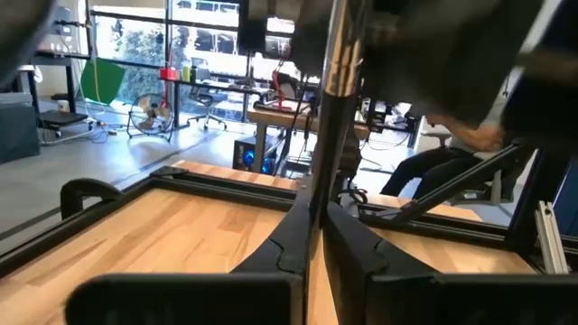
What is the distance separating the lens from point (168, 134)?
156.60 inches

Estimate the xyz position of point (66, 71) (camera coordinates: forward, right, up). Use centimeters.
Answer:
(368.3, -285.6, 119.1)

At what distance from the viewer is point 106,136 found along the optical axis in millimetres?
3726

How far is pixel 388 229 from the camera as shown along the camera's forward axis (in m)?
0.564

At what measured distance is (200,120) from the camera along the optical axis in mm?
4428

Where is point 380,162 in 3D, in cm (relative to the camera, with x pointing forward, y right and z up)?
(339.2, 104.0, 2.8)

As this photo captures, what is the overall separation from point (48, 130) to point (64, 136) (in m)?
0.161

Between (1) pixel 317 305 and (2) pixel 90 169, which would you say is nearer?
(1) pixel 317 305

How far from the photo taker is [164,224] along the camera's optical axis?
1.605ft

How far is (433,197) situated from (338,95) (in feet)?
1.727

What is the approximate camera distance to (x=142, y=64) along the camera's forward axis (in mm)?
3962

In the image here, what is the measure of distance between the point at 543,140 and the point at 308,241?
0.405 ft

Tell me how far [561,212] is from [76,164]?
13.661ft

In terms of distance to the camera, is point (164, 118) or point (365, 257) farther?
point (164, 118)

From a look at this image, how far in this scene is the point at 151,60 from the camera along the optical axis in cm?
393.3

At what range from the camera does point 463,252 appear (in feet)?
1.700

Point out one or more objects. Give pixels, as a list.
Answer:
- slim makeup brush (333, 107)

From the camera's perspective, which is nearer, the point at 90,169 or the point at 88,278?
the point at 88,278
